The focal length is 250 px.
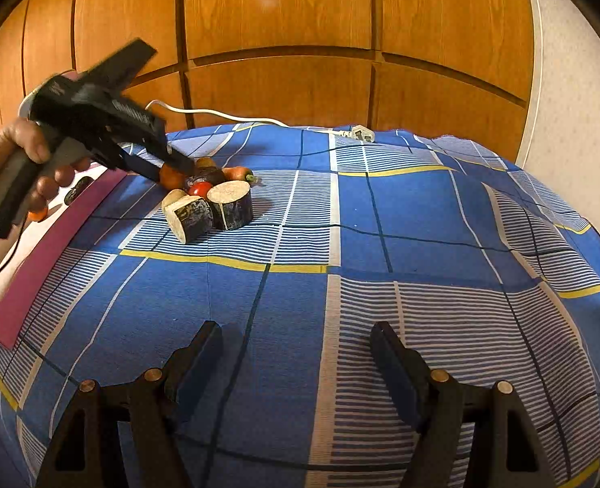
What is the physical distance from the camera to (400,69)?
14.21 inches

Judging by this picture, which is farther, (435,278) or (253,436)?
(435,278)

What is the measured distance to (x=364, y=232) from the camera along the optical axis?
184 mm

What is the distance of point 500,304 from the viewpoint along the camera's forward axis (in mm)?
125

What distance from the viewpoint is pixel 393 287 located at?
5.53 inches

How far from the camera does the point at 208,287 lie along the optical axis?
13.9 cm

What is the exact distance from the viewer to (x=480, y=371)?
0.092m

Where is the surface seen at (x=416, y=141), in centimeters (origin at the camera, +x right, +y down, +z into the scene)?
(21.2, -18.9, 39.0)

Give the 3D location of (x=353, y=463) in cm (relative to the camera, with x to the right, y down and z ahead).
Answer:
(2.1, 8.1, 6.4)

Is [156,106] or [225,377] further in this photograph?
[156,106]

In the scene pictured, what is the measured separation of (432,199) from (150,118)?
264 millimetres

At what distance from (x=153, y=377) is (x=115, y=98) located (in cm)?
19.0

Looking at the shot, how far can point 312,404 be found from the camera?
87 mm

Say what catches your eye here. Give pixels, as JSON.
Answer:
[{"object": "white power cord", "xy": [260, 120]}]

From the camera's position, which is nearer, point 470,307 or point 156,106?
point 470,307

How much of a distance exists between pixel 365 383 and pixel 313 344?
0.103 ft

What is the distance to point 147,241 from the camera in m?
0.176

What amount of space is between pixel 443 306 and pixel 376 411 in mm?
77
